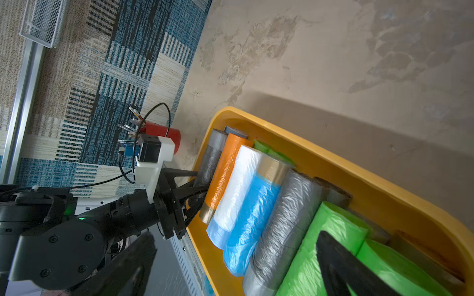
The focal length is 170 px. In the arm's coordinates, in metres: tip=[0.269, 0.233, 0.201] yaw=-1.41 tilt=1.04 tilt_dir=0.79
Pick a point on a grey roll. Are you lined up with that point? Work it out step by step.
Grey roll: at (300, 198)
Going straight down, the gripper lands at: (309, 226)
Error right in the picture ≈ -0.006 m
Error up in the picture ≈ 0.025 m
Picture right, in the arm's axes = (cos(yaw), sin(yaw)) = (cos(-1.41), sin(-1.41)) = (0.160, -0.987)
Picture up, in the arm's axes = (-sin(yaw), cos(yaw)) = (0.987, 0.160)
Move = error right * picture right + error up * picture up = -0.006 * (0.160, -0.987) + 0.025 * (0.987, 0.160) = (0.024, 0.010) m
Goal = tip + move = (0.269, 0.233) + (0.024, 0.010) = (0.293, 0.243) m
Distance to move = sqrt(0.024^2 + 0.010^2) = 0.026 m
Lined up (within 0.02 m)? 0.026 >= 0.02, so no
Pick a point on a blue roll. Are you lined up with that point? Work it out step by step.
Blue roll: at (265, 185)
Going straight down, the gripper lands at: (309, 226)
Error right in the picture ≈ -0.051 m
Error up in the picture ≈ 0.041 m
Picture right, in the arm's axes = (cos(yaw), sin(yaw)) = (cos(-1.41), sin(-1.41)) = (0.160, -0.987)
Picture up, in the arm's axes = (-sin(yaw), cos(yaw)) = (0.987, 0.160)
Move = error right * picture right + error up * picture up = -0.051 * (0.160, -0.987) + 0.041 * (0.987, 0.160) = (0.032, 0.057) m
Goal = tip + move = (0.269, 0.233) + (0.032, 0.057) = (0.301, 0.290) m
Distance to move = sqrt(0.032^2 + 0.057^2) = 0.065 m
Lined up (within 0.02 m)? 0.065 >= 0.02, so no
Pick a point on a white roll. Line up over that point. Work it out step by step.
White roll: at (249, 156)
Going straight down, the gripper lands at: (309, 226)
Error right in the picture ≈ -0.078 m
Error up in the picture ≈ 0.082 m
Picture right, in the arm's axes = (cos(yaw), sin(yaw)) = (cos(-1.41), sin(-1.41)) = (0.160, -0.987)
Picture up, in the arm's axes = (-sin(yaw), cos(yaw)) = (0.987, 0.160)
Move = error right * picture right + error up * picture up = -0.078 * (0.160, -0.987) + 0.082 * (0.987, 0.160) = (0.068, 0.090) m
Goal = tip + move = (0.269, 0.233) + (0.068, 0.090) = (0.337, 0.323) m
Distance to move = sqrt(0.068^2 + 0.090^2) = 0.113 m
Lined up already (within 0.02 m)? 0.113 >= 0.02, so no
